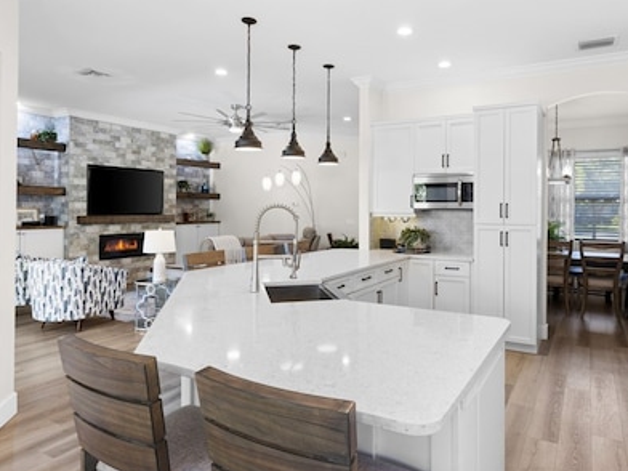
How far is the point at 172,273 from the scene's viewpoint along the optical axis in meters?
7.89

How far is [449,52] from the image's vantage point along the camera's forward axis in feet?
13.6

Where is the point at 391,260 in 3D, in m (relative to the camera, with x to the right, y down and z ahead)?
(0.81, 0.25, 4.48)

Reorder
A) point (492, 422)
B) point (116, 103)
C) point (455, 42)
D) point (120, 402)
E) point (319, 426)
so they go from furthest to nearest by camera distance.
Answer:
point (116, 103) → point (455, 42) → point (492, 422) → point (120, 402) → point (319, 426)

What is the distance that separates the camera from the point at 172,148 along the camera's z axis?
9288mm

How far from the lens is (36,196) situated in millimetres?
7730

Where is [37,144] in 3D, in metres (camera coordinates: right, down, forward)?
(-4.14, -1.41, 7.38)

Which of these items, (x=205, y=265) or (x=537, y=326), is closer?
(x=537, y=326)

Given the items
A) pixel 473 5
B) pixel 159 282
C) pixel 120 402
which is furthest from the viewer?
pixel 159 282

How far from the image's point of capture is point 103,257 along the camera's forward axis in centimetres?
823

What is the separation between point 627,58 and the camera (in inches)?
152

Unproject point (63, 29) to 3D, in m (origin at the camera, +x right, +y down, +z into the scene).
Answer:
(-2.16, -1.82, 4.16)

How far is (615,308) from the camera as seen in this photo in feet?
16.9

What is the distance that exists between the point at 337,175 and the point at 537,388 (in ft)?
22.1

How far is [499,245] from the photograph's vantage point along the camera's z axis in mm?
4338

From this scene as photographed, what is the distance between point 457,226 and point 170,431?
4.16 meters

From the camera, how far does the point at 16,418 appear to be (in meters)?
3.28

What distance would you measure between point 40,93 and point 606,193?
8.73 meters

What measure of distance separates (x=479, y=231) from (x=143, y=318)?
143 inches

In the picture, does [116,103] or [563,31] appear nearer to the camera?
[563,31]

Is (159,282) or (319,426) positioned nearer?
(319,426)

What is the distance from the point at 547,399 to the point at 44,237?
728 centimetres

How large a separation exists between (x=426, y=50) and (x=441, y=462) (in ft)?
12.5
